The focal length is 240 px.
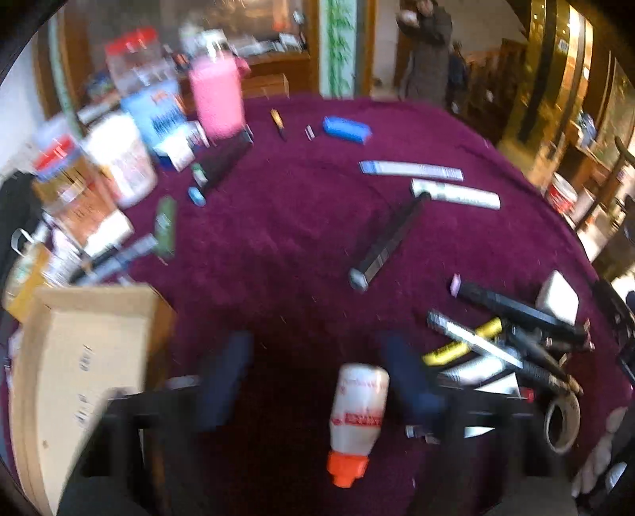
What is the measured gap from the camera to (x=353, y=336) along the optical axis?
0.512 ft

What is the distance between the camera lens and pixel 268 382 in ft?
0.451

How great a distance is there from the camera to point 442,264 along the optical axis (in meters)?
0.191

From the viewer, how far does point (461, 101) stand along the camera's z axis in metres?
2.157

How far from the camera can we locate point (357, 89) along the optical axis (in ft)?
3.290

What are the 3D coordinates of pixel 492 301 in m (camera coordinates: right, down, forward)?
(0.136, 0.027, 0.151)

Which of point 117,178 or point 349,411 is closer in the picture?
point 349,411

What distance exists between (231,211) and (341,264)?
12.6 centimetres

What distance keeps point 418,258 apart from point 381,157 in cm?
17.6

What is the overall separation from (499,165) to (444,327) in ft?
1.189

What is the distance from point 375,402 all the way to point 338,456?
35mm

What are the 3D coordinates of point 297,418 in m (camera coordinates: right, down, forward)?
(-0.011, 0.090, 0.124)

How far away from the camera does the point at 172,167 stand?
29.5cm

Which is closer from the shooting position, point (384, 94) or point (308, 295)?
point (308, 295)

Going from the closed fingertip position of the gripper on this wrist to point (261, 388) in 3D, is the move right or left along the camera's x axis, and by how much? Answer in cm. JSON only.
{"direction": "left", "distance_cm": 3.3}

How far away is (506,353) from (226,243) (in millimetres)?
242

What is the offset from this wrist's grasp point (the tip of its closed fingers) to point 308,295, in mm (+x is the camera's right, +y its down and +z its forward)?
(-5, -14, 44)

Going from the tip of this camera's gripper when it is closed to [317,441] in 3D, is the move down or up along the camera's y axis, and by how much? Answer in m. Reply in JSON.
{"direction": "down", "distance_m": 0.067}

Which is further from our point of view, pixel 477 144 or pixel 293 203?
pixel 477 144

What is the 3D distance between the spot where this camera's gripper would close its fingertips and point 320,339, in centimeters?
2.8

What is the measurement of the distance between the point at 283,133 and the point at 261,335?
322 mm

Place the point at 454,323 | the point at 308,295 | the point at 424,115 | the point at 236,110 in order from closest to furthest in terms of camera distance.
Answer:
the point at 454,323, the point at 308,295, the point at 236,110, the point at 424,115

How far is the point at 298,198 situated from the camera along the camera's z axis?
0.243 meters

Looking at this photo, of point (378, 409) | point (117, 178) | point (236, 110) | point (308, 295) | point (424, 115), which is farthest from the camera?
point (424, 115)

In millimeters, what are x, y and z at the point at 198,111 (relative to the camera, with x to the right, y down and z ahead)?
(-196, -259, 311)

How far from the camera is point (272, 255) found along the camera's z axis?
198 millimetres

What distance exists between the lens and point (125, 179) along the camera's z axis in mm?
227
